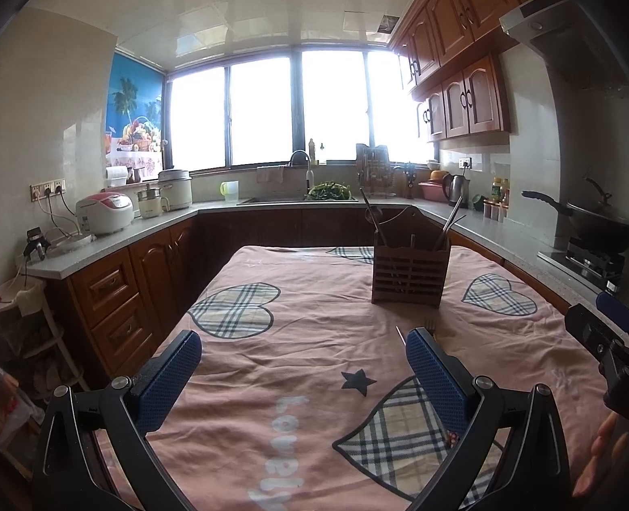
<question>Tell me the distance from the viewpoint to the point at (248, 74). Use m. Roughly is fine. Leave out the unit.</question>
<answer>1.89</answer>
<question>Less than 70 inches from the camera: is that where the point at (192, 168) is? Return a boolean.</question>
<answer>false</answer>
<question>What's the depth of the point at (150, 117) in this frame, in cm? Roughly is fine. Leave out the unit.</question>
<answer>171</answer>
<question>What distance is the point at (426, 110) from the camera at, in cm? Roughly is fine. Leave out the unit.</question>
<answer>157</answer>
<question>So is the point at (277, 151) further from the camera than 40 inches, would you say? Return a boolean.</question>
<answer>true</answer>
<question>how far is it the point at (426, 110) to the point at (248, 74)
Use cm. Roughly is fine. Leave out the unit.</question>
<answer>165</answer>
